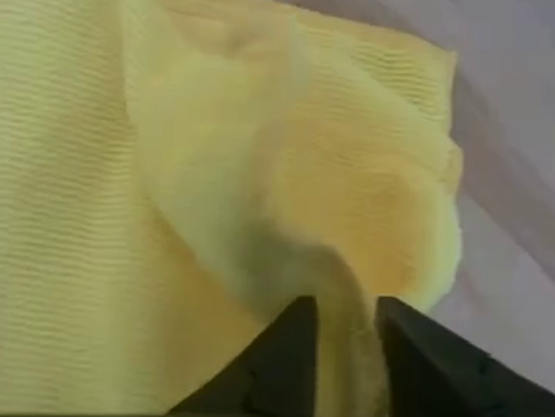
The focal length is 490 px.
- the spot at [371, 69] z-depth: 6 inches
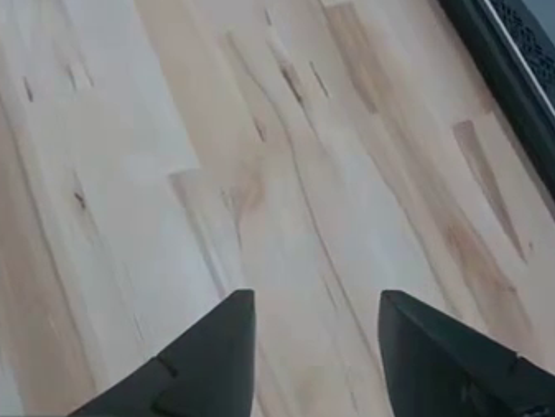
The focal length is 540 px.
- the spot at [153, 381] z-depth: 3 inches
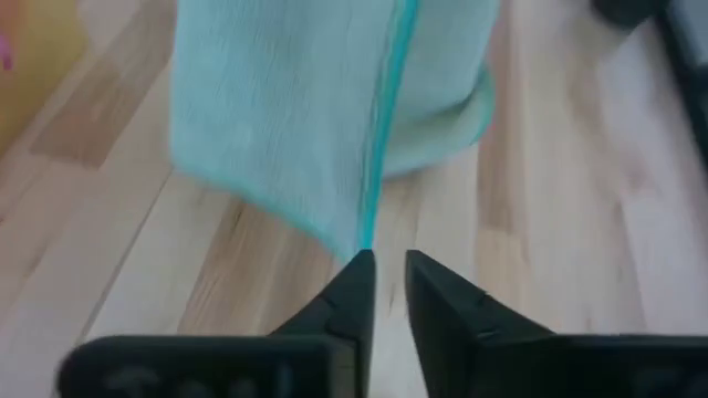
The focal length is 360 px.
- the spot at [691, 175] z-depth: 13 inches
